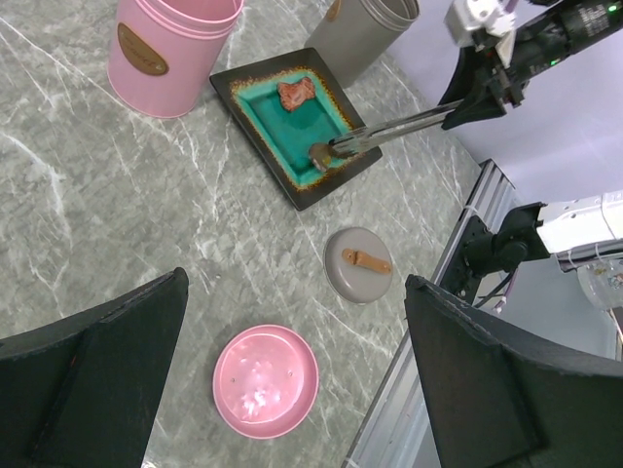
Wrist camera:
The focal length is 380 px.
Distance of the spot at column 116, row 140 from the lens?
The range from the camera to the spot at column 116, row 140 is 41.6 cm.

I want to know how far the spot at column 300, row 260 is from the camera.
The depth of the spot at column 300, row 260 is 49.6 cm.

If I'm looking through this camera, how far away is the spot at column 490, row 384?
Seen from the camera, the spot at column 490, row 384 lies at a depth of 7.9 cm.

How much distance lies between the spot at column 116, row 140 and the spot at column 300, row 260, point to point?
The distance from the spot at column 116, row 140 to the spot at column 300, row 260 is 25.6 cm.

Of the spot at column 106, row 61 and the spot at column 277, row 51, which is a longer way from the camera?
From the camera's viewpoint, the farther of the spot at column 106, row 61 and the spot at column 277, row 51 is the spot at column 277, row 51.

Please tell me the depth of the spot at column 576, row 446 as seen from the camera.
The picture puts the spot at column 576, row 446 at a depth of 5.8 cm.

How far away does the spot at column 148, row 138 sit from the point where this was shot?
The spot at column 148, row 138 appears at a camera distance of 43.6 cm.

